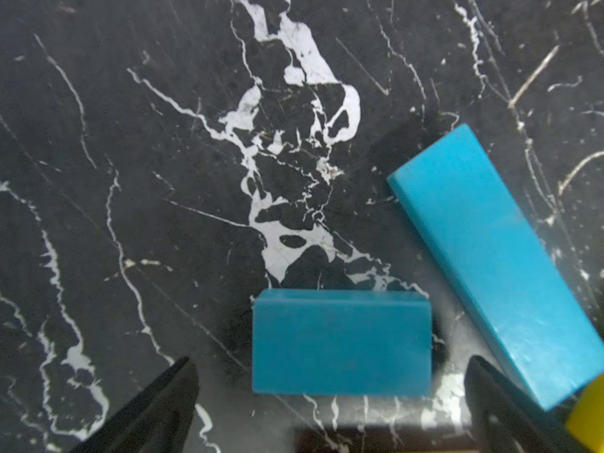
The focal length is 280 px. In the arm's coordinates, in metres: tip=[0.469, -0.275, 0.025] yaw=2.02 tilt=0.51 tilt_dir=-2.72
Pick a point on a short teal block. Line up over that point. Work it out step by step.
Short teal block: pixel (342, 342)
Going straight down, the gripper lands at: (333, 371)
Gap right in the picture ≈ 0.003 m
Gap up in the picture ≈ 0.012 m
Picture right, in the arm's axes = (cos(yaw), sin(yaw)) = (cos(2.02), sin(2.02)) = (-0.434, 0.901)
Picture up, in the arm's axes = (-sin(yaw), cos(yaw)) = (-0.901, -0.434)
Move = gap right · picture right + gap up · picture up = 0.003 · (-0.434, 0.901) + 0.012 · (-0.901, -0.434) = (-0.012, -0.003) m
Goal = tip + move = (0.469, -0.275) + (-0.012, -0.003) = (0.457, -0.278) m
Distance to move = √((-0.012)² + (-0.003)²) = 0.012 m
Lined up before the move (within 0.02 m)? 0.012 < 0.02, so yes
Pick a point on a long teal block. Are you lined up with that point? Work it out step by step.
Long teal block: pixel (498, 261)
Going straight down, the gripper lands at: (333, 371)
Gap right in the picture ≈ 0.053 m
Gap up in the picture ≈ 0.037 m
Picture right, in the arm's axes = (cos(yaw), sin(yaw)) = (cos(2.02), sin(2.02)) = (-0.434, 0.901)
Picture up, in the arm's axes = (-sin(yaw), cos(yaw)) = (-0.901, -0.434)
Move = gap right · picture right + gap up · picture up = 0.053 · (-0.434, 0.901) + 0.037 · (-0.901, -0.434) = (-0.056, 0.032) m
Goal = tip + move = (0.469, -0.275) + (-0.056, 0.032) = (0.413, -0.243) m
Distance to move = √((-0.056)² + 0.032²) = 0.064 m
Lined up (within 0.02 m)? 0.064 ≥ 0.02, so no
